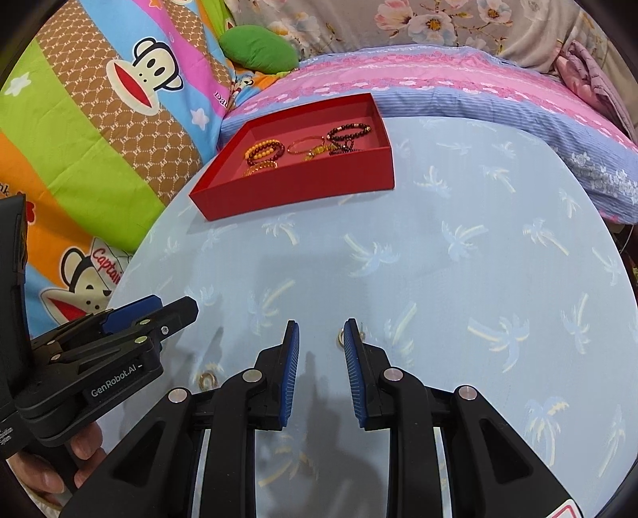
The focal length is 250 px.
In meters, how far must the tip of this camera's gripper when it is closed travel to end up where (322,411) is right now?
0.058

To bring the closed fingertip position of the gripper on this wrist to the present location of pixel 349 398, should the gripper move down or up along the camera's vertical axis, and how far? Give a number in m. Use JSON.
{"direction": "down", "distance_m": 0.047}

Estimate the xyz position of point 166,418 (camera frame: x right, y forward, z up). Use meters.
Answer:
(-0.046, 0.053, -0.045)

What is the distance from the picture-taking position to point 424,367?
140 mm

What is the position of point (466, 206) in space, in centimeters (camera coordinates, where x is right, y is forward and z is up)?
(14.2, 20.4, 6.0)

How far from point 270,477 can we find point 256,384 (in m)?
0.112

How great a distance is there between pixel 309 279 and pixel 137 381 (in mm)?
150

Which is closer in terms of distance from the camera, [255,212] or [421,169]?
[421,169]

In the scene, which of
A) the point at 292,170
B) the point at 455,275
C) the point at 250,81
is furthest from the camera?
the point at 250,81

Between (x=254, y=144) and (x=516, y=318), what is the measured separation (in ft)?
1.591

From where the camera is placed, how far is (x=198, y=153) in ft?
1.462

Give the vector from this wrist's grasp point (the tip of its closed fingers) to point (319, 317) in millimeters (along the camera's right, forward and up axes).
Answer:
(-2, 53, 0)

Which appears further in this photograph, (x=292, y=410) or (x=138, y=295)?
(x=138, y=295)

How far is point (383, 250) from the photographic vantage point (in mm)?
202

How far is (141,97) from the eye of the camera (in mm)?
301

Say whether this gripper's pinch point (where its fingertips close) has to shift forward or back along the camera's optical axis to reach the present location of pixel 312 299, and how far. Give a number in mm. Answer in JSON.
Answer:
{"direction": "forward", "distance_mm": 64}

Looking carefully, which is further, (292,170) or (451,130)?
(451,130)

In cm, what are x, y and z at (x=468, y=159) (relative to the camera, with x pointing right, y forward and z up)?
(18.4, 24.5, 13.5)

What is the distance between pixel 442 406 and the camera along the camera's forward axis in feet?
0.218

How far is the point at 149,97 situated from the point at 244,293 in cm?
47.1

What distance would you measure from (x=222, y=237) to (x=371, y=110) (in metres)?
0.333

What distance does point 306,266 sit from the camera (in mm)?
214

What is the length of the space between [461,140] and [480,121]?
0.350ft

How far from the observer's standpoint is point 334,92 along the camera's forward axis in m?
0.427

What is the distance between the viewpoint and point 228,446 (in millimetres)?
47

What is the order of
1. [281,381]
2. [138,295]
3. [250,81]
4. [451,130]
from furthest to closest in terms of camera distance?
[250,81], [451,130], [138,295], [281,381]

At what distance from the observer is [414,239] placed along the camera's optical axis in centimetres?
19.9
